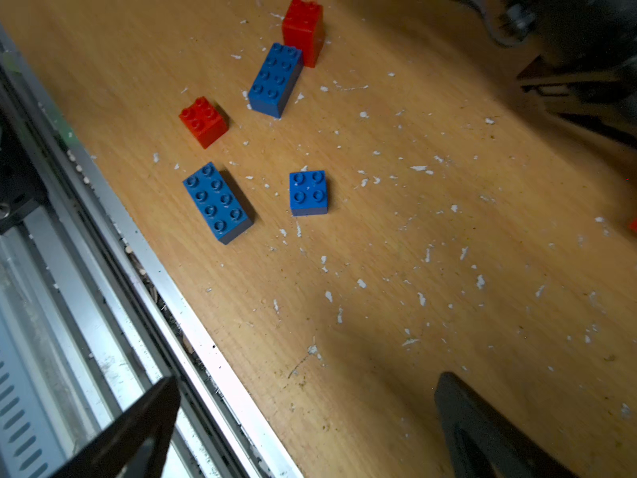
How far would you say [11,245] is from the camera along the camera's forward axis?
237 mm

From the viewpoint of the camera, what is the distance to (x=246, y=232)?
0.787ft

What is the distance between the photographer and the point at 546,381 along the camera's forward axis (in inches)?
8.34

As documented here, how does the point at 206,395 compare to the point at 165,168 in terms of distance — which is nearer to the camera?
the point at 206,395

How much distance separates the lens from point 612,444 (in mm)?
203

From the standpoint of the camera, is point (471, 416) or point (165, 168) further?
point (165, 168)

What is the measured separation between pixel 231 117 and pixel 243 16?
0.12m

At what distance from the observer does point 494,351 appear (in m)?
0.22

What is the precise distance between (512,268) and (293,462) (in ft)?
0.74

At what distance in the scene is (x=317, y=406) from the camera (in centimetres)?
20.9

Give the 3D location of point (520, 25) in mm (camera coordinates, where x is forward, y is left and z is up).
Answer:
(167, -120, 119)

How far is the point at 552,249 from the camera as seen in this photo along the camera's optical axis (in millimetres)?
234

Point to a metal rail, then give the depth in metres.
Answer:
[178,315], 0.230 metres

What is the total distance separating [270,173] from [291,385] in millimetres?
174

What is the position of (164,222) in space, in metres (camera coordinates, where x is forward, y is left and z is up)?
(0.244, 0.146, 0.015)

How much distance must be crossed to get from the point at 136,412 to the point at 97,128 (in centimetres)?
30.7

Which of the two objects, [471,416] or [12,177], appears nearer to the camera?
[471,416]

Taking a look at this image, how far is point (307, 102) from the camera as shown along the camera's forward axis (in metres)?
0.27
